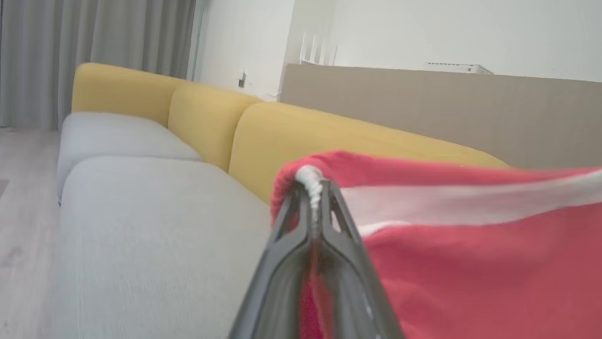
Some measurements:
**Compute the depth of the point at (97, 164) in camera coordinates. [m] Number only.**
1.11

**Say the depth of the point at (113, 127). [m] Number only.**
1.67

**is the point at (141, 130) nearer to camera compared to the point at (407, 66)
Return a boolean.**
false

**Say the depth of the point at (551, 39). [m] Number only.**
0.97

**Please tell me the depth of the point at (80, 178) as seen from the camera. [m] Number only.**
1.02

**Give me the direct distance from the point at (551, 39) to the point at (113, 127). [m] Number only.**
1.90

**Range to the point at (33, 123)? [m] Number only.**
2.72

